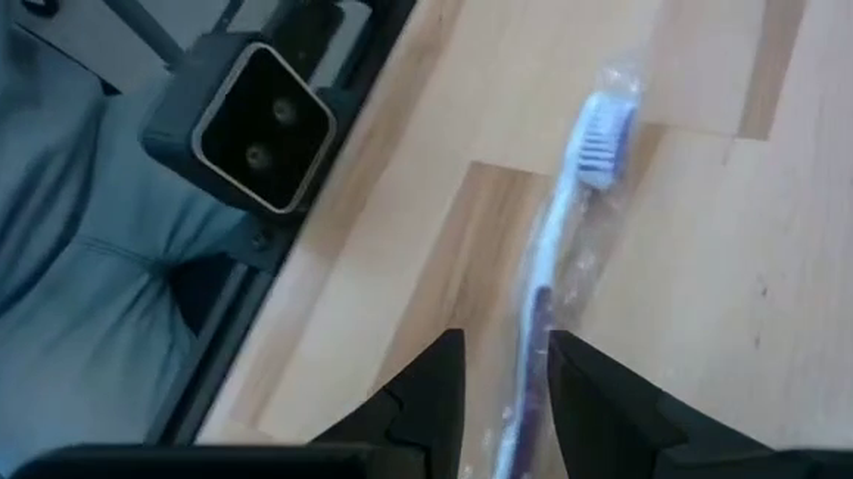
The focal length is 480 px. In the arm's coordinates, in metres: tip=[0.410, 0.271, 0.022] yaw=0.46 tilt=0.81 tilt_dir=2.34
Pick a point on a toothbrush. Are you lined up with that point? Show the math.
Toothbrush: at (594, 164)
Going straight down, the gripper lands at: (524, 365)
Error right in the picture ~ 0.023 m
Error up in the picture ~ 0.056 m
Picture right, in the arm's axes = (cos(yaw), sin(yaw)) = (cos(0.46), sin(0.46)) = (0.896, 0.444)
Picture up, in the arm's axes = (-sin(yaw), cos(yaw)) = (-0.444, 0.896)
Move = error right * picture right + error up * picture up = 0.023 * (0.896, 0.444) + 0.056 * (-0.444, 0.896) = (-0.004, 0.060) m
Target = tip + move = (0.410, 0.271) + (-0.004, 0.060) = (0.406, 0.331) m
Length of the move = sqrt((-0.004)**2 + 0.060**2) = 0.060 m
Lined up (within 0.02 m)? 0.060 >= 0.02, so no
